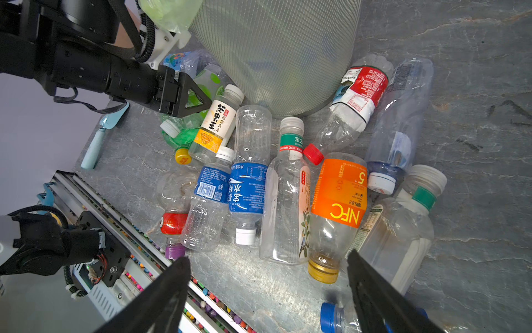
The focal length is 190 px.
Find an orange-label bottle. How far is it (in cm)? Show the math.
Location: (340, 194)
Opposite edges: (334, 220), (352, 161)
Size in the image = √((352 − 334)² + (220 − 161)²) = 62 px
Real size ≈ 7.6 cm
Distance = focal length × real size ÷ size in the image = 190 × 7.6 ÷ 62 = 23.3 cm
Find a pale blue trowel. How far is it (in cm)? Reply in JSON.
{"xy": [109, 119], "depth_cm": 50.6}
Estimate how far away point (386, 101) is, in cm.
26.3
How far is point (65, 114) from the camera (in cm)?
51.7
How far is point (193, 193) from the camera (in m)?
0.313
